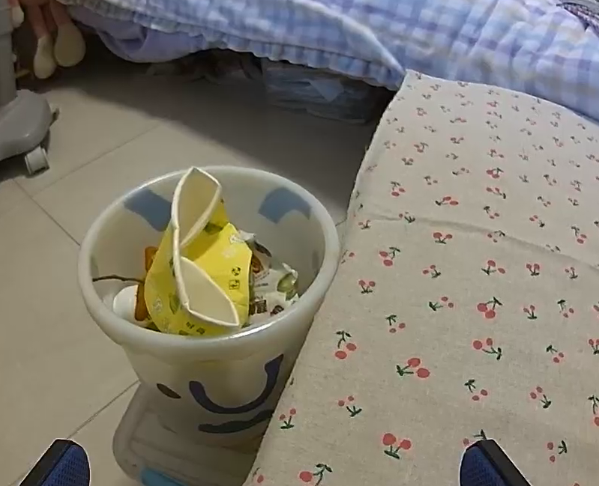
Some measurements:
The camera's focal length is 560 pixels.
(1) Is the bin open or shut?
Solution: Open
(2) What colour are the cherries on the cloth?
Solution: Red
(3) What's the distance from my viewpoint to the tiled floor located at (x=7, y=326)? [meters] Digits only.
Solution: 0.644
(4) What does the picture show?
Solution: A white bin with rubbish in it stands on a tiled floor beside a cherry-print cloth, with a blue checked cover behind.
